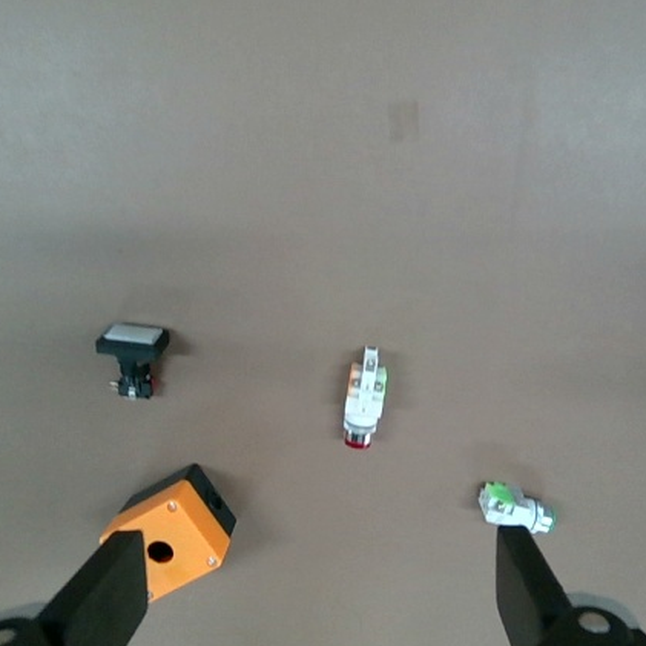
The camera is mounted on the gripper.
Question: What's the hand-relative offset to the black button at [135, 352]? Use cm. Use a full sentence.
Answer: For the jaws to reach the black button at [135, 352], they need to travel 17.1 cm left, 0.7 cm up and 31.1 cm forward.

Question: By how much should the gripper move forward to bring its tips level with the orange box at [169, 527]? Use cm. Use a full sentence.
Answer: The along-axis distance from the fingertips to the orange box at [169, 527] works out to 30.0 cm.

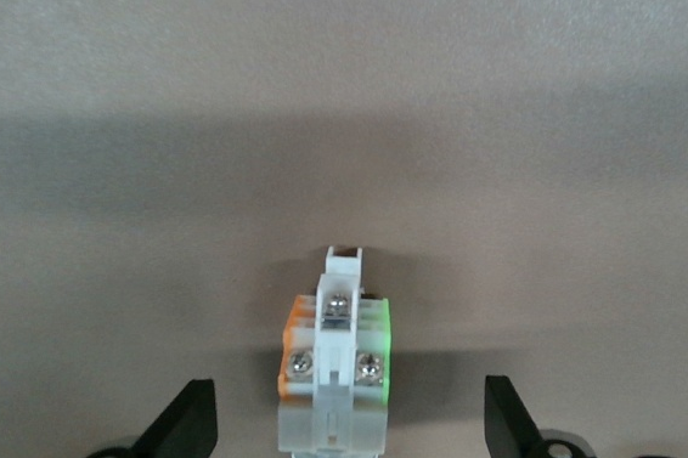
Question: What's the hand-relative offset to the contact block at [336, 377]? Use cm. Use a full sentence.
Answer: For the jaws to reach the contact block at [336, 377], they need to travel 0.2 cm left, 2.2 cm up and 3.8 cm back.

